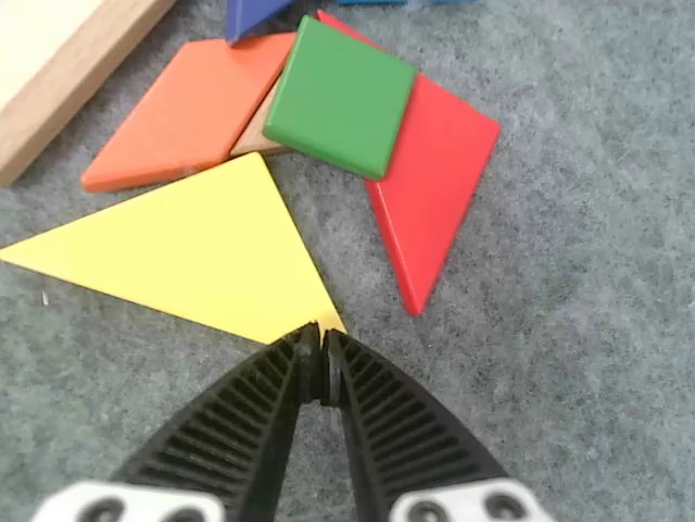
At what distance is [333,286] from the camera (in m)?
0.146

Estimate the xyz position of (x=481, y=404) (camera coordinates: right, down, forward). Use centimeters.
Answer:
(4.3, 4.6, 15.3)

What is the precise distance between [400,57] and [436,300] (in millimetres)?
79

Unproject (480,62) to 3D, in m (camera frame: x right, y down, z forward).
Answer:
(0.046, -0.065, 0.167)

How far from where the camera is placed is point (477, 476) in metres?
0.081

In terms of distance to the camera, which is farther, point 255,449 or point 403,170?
point 403,170

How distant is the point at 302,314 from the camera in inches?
5.48

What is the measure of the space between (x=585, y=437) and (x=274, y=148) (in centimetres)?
13.4

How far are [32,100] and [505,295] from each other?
0.146 m

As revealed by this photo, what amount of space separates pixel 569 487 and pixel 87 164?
0.173m

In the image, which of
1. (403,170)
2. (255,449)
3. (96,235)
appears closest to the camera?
(255,449)

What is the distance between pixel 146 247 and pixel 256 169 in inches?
1.41

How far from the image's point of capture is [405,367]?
14.9cm

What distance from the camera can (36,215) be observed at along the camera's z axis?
0.130m

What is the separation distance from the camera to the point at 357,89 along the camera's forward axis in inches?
5.53

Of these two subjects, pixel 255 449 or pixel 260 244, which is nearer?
pixel 255 449

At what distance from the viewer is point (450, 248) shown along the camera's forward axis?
6.15 inches

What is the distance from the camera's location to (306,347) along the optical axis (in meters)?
0.114

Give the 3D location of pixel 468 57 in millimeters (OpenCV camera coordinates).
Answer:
(42, -66, 166)

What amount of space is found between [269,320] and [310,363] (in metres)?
0.028

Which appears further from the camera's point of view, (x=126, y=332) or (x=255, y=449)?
(x=126, y=332)

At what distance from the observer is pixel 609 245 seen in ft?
0.559

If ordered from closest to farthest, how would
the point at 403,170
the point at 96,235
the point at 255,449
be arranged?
the point at 255,449 → the point at 96,235 → the point at 403,170
